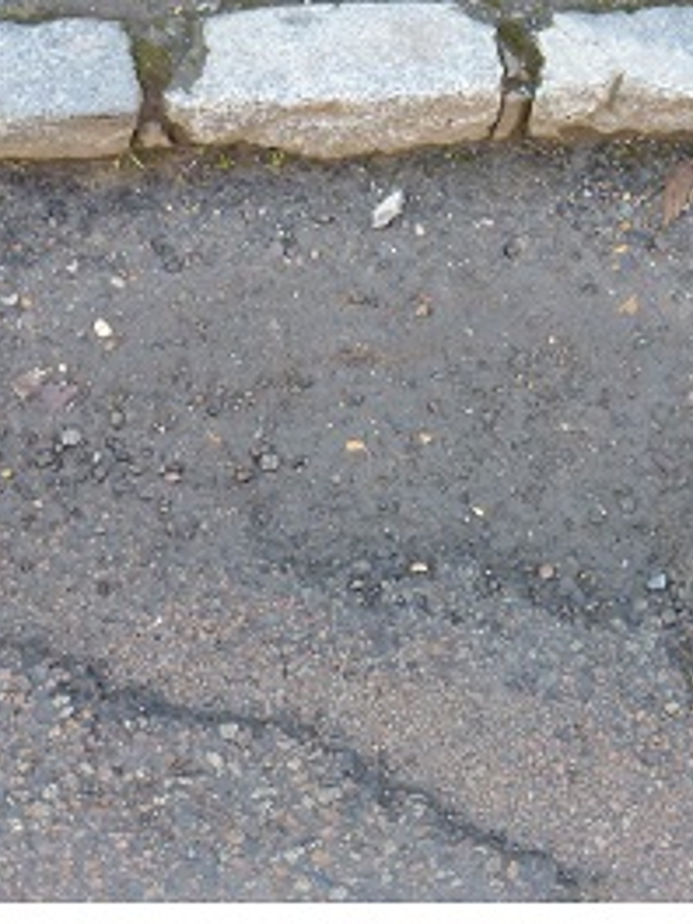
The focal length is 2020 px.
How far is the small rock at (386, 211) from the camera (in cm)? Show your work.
Opposite edges: (371, 226), (404, 193)
True size ≈ 3.9 cm
Size in the image = √((404 - 371)² + (226 - 193)²) = 47 px
Distance from the camera = focal length · true size / size in the image = 2020 · 3.9 / 47 = 167.6 cm
